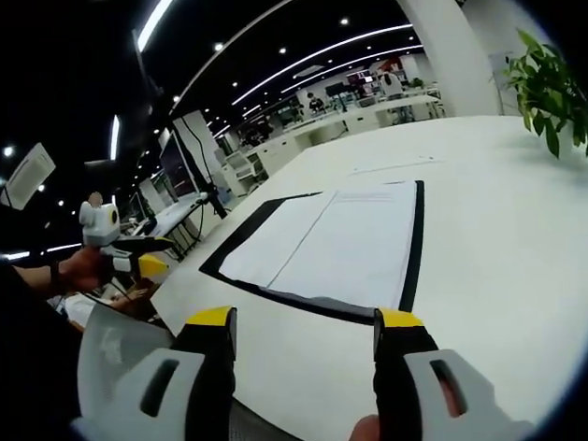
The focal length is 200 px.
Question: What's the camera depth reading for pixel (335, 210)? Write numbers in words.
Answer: forty centimetres

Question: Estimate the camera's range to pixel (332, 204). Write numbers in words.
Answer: forty-two centimetres

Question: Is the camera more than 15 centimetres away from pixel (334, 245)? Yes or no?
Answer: yes

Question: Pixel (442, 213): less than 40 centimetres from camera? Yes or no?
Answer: yes

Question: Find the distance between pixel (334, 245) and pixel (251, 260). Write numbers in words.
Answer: seventeen centimetres

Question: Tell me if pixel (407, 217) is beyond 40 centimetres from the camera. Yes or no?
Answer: no

